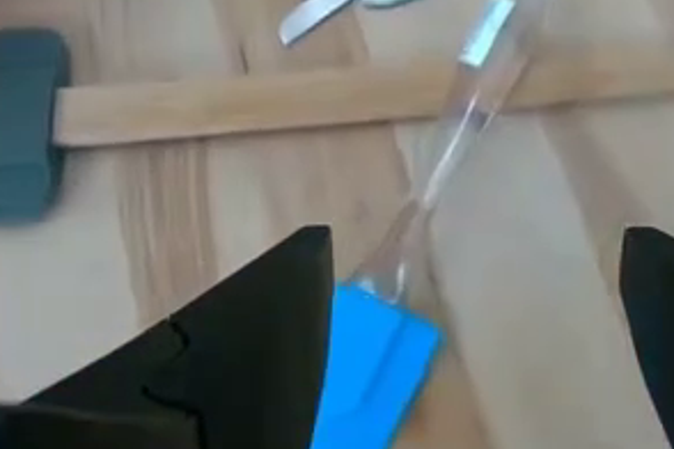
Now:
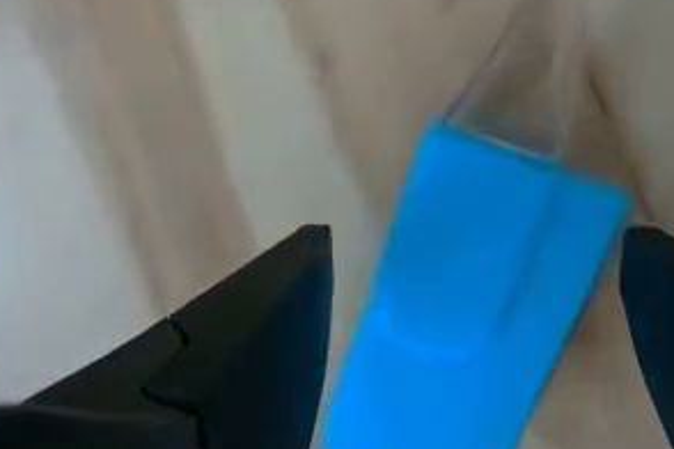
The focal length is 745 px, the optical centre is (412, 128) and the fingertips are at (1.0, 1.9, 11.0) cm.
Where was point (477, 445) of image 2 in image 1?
out of view
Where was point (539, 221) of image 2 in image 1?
[393, 335]
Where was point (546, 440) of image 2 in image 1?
out of view
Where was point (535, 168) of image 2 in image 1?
[394, 309]
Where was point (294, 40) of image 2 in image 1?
[271, 231]
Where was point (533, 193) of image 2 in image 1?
[391, 318]
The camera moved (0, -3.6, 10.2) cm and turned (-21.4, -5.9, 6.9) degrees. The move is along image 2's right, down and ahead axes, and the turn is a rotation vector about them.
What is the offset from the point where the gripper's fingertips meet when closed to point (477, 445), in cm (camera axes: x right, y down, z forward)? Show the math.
In image 1: out of view, so can't triangulate
Estimated depth ~ 11.5 cm
Right of the camera = (x - centre x) * depth / focal length = (477 - 412) * 11.5 / 745 = 1.0 cm
Down from the camera = (y - centre y) * depth / focal length = (445 - 128) * 11.5 / 745 = 4.9 cm
Offset = (right, down, depth) - fingertips = (1.0, 4.9, 11.5) - (1.0, 1.9, 11.0) = (0.0, 3.0, 0.5) cm
Would closing now pinch that exact spot? no
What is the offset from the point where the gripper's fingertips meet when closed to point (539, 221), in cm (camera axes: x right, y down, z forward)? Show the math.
In image 1: (393, 335)
Lens distortion: small
Corrected for the turn = (393, 335) rotated by (21.4, 5.9, -6.9) degrees = (478, 48)
Disparity in y = 48 - 221 = -173 px
Pixels from centre = 48 - 128 = -80 px
Depth = (focal length * move down - pixels from centre * move ahead) / disparity = (745 * (-3.6) - (-80) * 10.2) / (-173) = (-2682 - (-816)) / (-173) = -1866 / (-173) = 10.8 cm
Right of the camera = (x - centre x) * depth / focal length = (539 - 412) * 10.8 / 745 = 1.8 cm
Down from the camera = (y - centre y) * depth / focal length = (221 - 128) * 10.8 / 745 = 1.3 cm
Offset = (right, down, depth) - fingertips = (1.8, 1.3, 10.8) - (1.0, 1.9, 11.0) = (0.8, -0.6, -0.2) cm
Would closing now pinch that exact spot? yes
